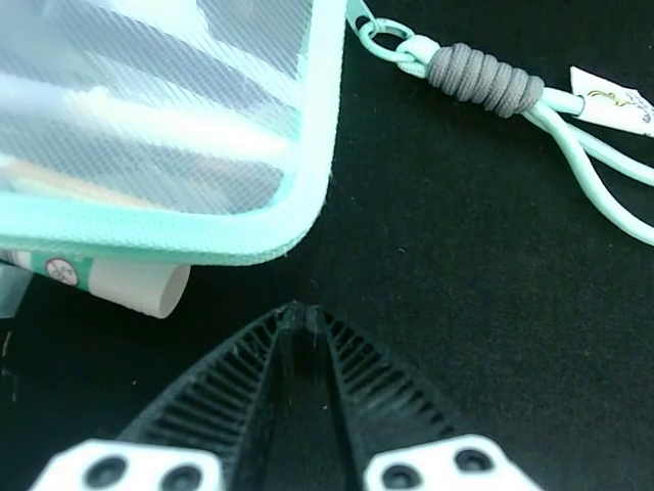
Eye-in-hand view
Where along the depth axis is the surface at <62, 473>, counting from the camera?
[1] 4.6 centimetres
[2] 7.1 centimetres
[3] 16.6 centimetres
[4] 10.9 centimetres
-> 2
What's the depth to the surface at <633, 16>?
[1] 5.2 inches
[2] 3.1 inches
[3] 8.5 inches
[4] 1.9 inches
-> 3
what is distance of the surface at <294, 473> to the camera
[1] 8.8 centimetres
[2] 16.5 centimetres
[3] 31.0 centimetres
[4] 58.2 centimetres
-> 2
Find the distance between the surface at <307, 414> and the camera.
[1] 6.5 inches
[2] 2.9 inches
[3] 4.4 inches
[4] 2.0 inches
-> 1
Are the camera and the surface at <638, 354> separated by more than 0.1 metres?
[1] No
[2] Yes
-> 2
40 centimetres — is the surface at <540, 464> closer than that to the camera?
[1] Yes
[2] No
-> 1
